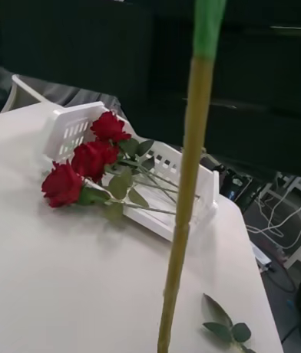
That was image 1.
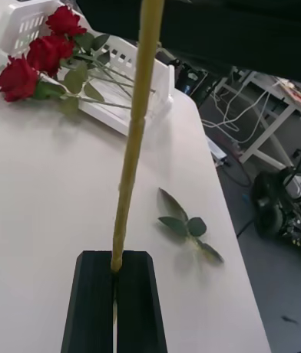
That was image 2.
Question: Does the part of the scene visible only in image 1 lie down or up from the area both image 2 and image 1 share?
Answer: Up

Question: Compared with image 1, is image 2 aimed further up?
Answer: No

